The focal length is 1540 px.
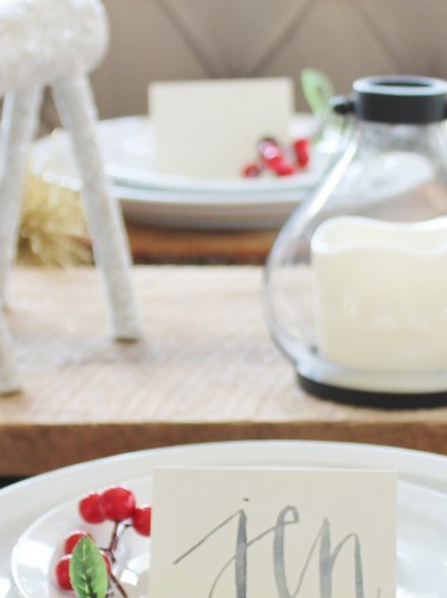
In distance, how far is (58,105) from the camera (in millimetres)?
1028

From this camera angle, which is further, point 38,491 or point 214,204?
point 214,204

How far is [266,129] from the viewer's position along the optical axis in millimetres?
1445

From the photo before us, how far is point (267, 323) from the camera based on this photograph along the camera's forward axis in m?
0.98

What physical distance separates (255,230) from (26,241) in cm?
21

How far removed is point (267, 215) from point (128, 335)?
285 millimetres

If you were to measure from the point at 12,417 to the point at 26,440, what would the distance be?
17 mm

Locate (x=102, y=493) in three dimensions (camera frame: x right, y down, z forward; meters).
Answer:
(-0.05, 0.08, 0.65)

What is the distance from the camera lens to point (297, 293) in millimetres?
942

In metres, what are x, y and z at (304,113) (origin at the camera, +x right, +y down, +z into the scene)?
(0.10, -0.23, 1.96)

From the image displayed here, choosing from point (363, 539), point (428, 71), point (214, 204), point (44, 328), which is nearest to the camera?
point (363, 539)

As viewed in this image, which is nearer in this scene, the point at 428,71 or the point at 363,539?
the point at 363,539

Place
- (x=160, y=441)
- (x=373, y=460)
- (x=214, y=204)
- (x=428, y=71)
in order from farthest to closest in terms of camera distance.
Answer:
(x=428, y=71), (x=214, y=204), (x=160, y=441), (x=373, y=460)

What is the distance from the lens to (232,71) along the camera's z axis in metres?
2.02

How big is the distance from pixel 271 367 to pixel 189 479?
0.40m

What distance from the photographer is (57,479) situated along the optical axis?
71cm

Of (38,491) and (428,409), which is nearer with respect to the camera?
(38,491)

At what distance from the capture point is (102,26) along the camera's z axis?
100 centimetres

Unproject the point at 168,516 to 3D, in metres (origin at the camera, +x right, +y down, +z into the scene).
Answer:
(-0.02, 0.08, 0.60)

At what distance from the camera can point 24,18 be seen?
0.93 m

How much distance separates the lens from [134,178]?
1.33 metres

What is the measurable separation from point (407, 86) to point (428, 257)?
0.33 ft

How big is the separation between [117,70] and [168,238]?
0.73m
